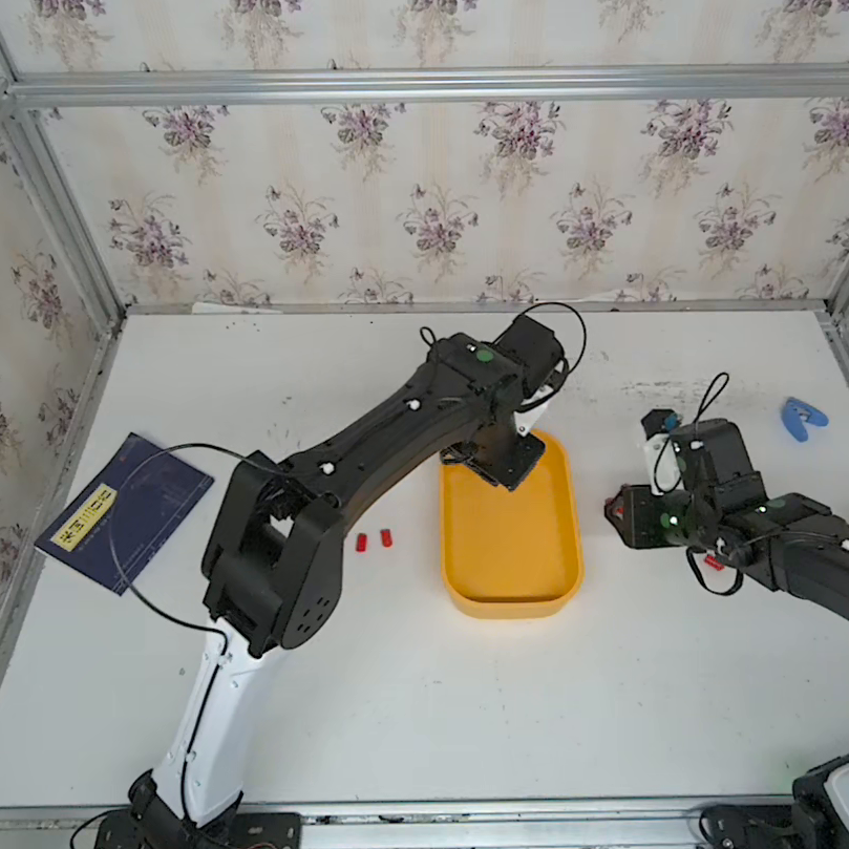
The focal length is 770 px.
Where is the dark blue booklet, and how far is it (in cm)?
(109, 533), 96.2 cm
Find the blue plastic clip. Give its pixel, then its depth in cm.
(793, 410), 108.5 cm
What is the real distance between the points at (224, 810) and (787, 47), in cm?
104.5
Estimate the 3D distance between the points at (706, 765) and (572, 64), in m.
0.84
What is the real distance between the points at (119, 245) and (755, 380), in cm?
98.2
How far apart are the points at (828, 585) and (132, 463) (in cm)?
83.3
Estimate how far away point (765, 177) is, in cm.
110.7
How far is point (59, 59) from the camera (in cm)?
94.6
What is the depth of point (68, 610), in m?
0.93
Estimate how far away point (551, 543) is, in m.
0.97
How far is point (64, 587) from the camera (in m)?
0.93
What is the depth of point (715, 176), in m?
1.11
